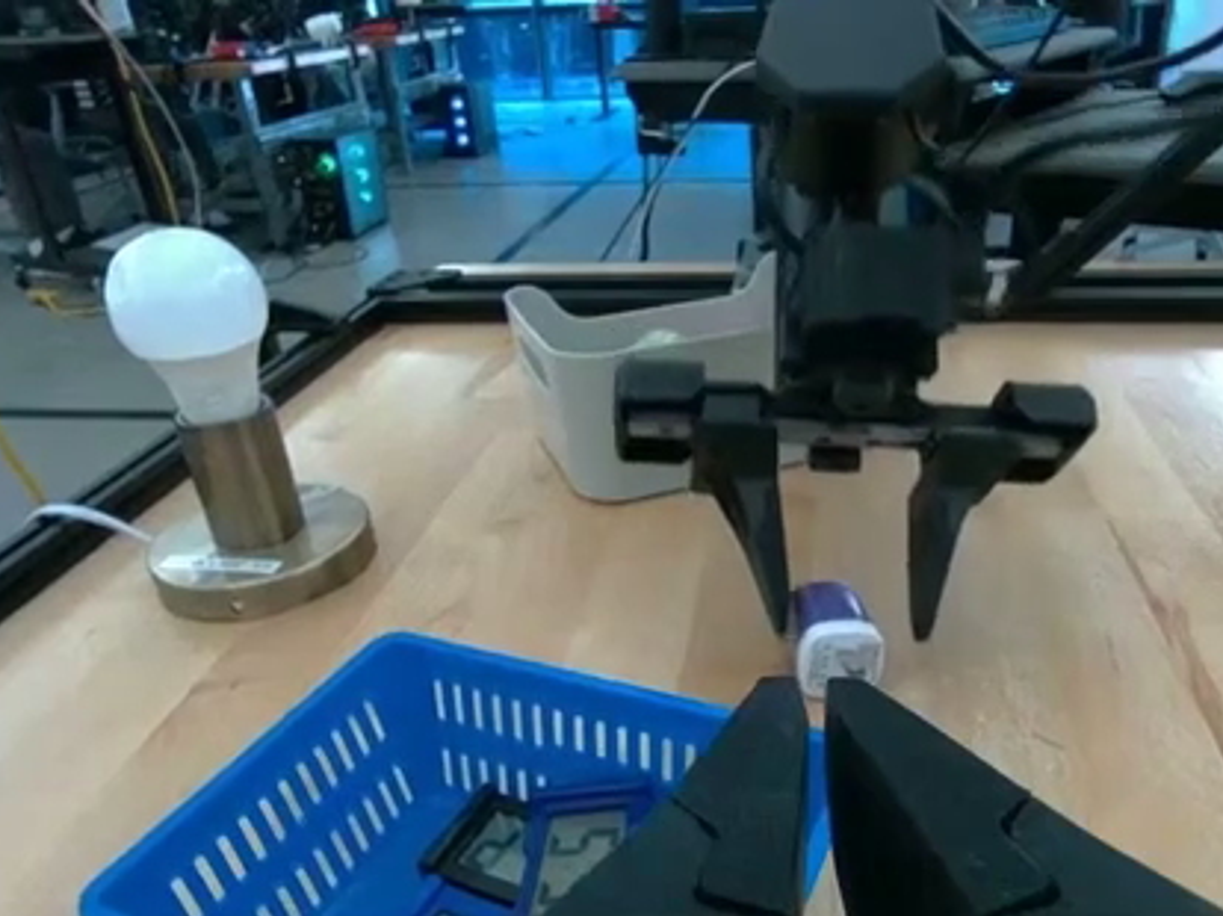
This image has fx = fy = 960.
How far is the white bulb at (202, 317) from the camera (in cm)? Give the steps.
Actual size: about 5.9 cm
Endpoints: (149, 361), (256, 273)
Size in the image = sqrt((256 - 149)^2 + (361 - 273)^2) = 139 px
Depth = focal length * actual size / size in the image = 960 * 5.9 / 139 = 40.7 cm
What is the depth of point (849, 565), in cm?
46.7
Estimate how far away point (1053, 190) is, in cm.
110.4
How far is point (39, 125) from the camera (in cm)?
360.6
